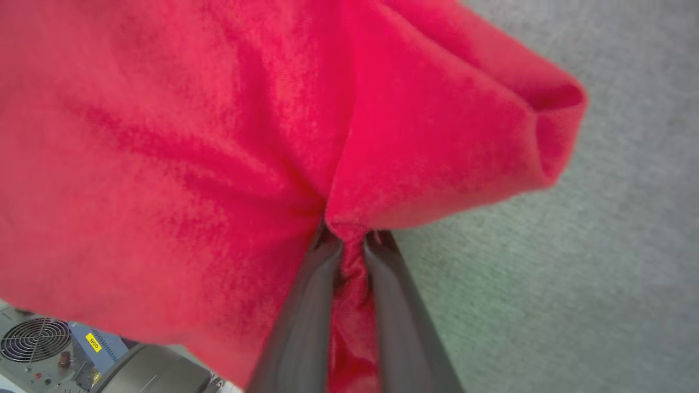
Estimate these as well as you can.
range to the garment at pixel x=191, y=136:
9.7cm.
depth of pixel x=244, y=196:
9.7cm.
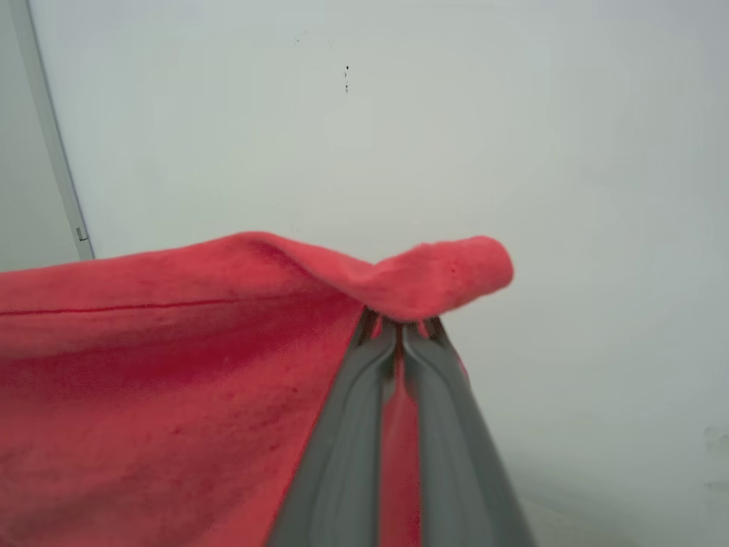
range to the plain pale wall at pixel x=594, y=152:
42.7cm.
depth of pixel x=52, y=245:
96.0cm.
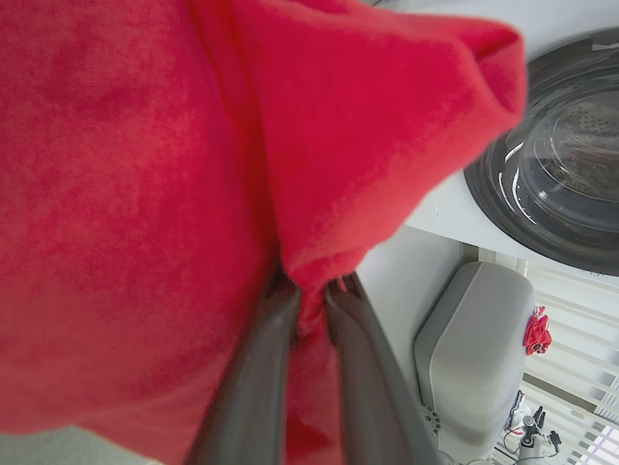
range to pixel x=544, y=57:
47.7cm.
depth of pixel x=547, y=64:
48.0cm.
